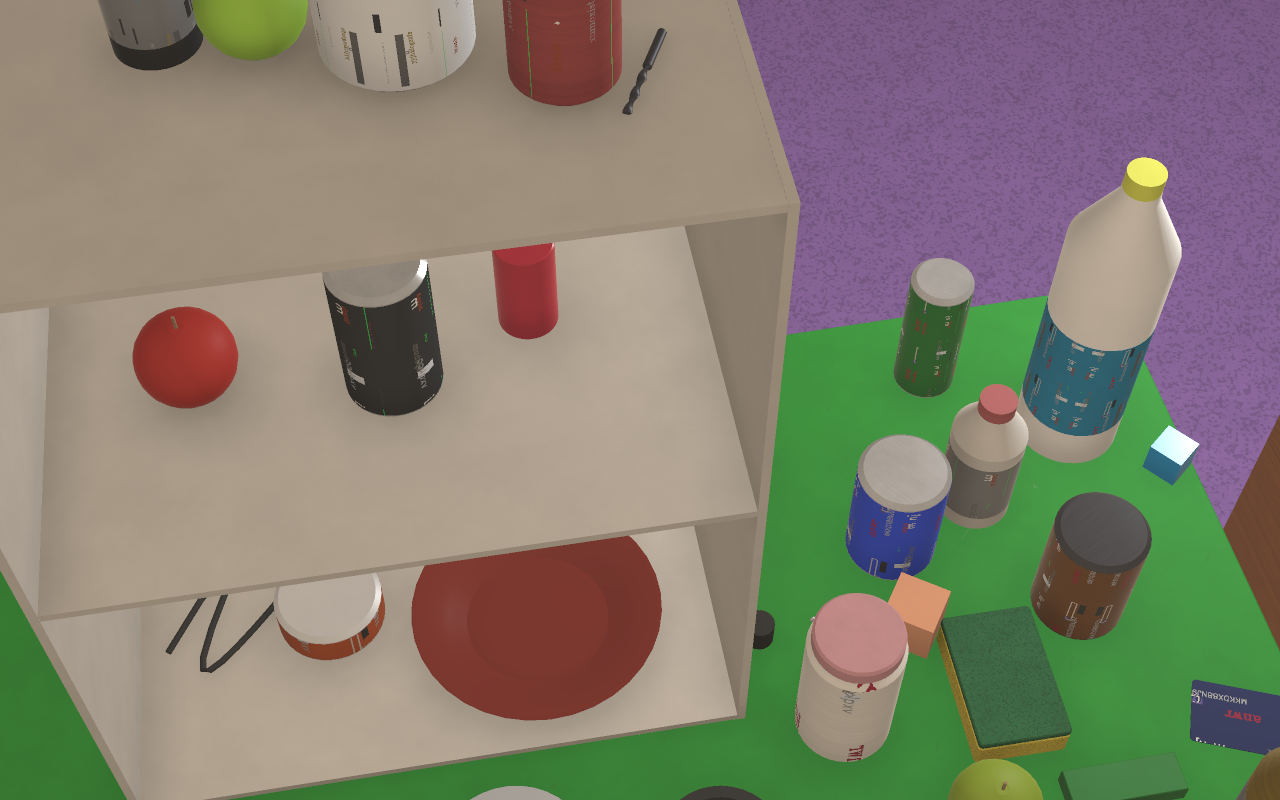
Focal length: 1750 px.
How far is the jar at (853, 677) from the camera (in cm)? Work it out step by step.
Actual span ≈ 7.0 cm
Opposite edges: (802, 667), (899, 687)
Apparent span = √((899 − 802)² + (687 − 667)²) = 99 px
Distance from the camera = focal length × actual span ÷ apparent span = 1750 × 7.0 ÷ 99 = 123.7 cm
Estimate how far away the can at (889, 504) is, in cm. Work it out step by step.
Actual span ≈ 7.2 cm
Opposite edges: (853, 496), (942, 518)
Apparent span = √((942 − 853)² + (518 − 496)²) = 92 px
Distance from the camera = focal length × actual span ÷ apparent span = 1750 × 7.2 ÷ 92 = 137.0 cm
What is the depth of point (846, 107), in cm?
287.7
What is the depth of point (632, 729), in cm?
135.1
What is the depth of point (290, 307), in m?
1.233
